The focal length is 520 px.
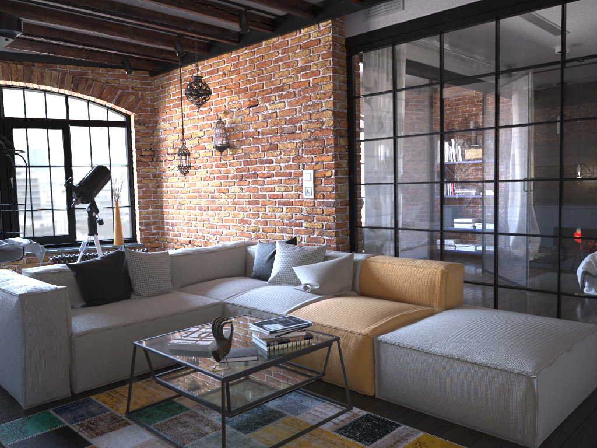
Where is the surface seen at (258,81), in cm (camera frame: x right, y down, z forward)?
(-39, -142, 503)

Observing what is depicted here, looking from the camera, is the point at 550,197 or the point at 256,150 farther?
the point at 256,150

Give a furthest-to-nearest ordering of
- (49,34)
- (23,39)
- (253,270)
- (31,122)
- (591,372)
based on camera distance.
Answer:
(31,122) → (23,39) → (49,34) → (253,270) → (591,372)

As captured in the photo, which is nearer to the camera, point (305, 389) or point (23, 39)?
point (305, 389)

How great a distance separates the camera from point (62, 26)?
4444mm

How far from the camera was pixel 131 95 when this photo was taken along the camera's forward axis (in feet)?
20.6

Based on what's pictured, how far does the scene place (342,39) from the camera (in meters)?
4.45

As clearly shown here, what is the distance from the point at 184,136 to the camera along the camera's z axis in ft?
19.7

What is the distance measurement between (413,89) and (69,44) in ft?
10.9

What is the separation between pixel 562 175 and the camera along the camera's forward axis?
11.0ft

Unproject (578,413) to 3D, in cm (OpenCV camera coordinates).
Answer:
(143, 95, 264)

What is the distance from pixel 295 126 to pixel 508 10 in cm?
198

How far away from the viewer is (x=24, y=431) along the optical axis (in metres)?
2.58

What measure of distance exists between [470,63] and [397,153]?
87 centimetres

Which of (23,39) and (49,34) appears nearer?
(49,34)

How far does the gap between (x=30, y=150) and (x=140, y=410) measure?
41.9m

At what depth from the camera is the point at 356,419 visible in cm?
262

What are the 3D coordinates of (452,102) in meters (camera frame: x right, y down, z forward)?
(1.14, -0.93, 3.85)

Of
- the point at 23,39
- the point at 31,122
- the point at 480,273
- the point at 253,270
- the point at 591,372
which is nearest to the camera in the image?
the point at 591,372

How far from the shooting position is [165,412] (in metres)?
2.76

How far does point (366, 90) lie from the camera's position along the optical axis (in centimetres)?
439

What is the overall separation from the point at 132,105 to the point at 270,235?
2.63 m

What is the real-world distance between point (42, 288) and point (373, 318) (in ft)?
6.31
